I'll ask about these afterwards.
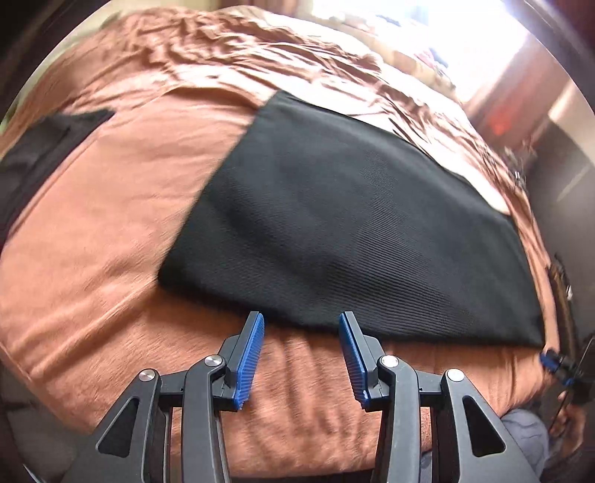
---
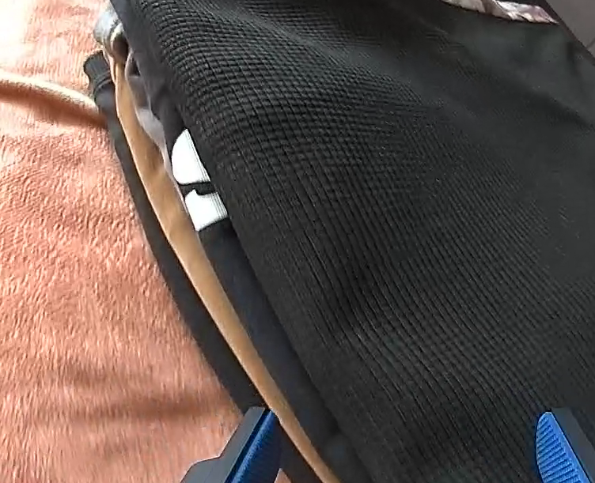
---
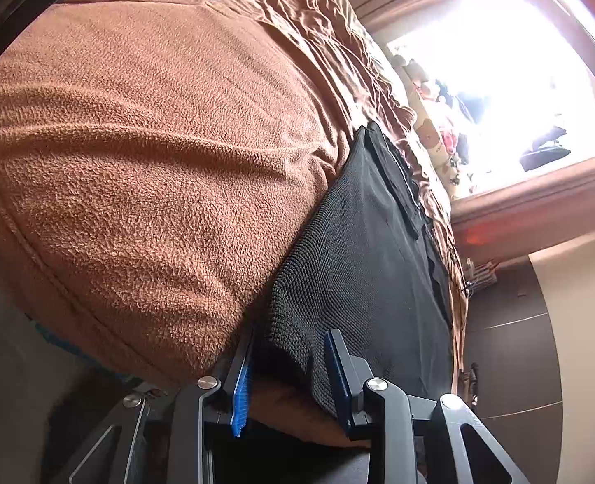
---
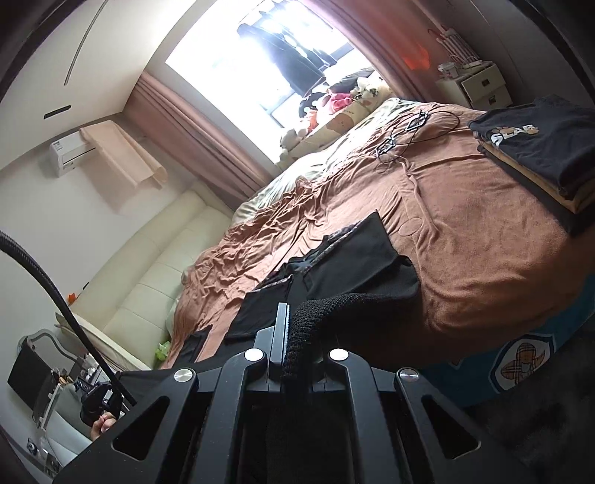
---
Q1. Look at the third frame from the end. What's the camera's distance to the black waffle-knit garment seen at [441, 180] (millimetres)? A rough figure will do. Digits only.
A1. 146

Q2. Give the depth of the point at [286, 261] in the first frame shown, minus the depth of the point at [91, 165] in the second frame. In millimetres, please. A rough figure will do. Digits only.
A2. -65

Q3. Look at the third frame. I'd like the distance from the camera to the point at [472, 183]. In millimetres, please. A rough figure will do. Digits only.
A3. 1659

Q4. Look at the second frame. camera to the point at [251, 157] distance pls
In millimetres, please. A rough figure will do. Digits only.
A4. 133

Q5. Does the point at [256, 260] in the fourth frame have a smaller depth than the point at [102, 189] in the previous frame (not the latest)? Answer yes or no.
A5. no

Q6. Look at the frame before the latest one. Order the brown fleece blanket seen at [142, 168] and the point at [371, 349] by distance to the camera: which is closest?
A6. brown fleece blanket seen at [142, 168]

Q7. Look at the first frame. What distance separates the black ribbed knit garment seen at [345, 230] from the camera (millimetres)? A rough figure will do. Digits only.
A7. 167

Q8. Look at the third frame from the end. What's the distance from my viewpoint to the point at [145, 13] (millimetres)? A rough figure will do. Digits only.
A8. 153

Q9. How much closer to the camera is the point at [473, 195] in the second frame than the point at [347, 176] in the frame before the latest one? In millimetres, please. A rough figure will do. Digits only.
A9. 81

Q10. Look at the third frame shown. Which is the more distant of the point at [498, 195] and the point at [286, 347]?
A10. point at [498, 195]

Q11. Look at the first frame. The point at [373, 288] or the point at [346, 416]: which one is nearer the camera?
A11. point at [346, 416]

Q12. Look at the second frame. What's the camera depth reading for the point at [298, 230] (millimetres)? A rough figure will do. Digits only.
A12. 125

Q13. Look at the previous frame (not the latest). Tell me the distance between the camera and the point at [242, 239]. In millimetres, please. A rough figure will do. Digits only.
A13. 119

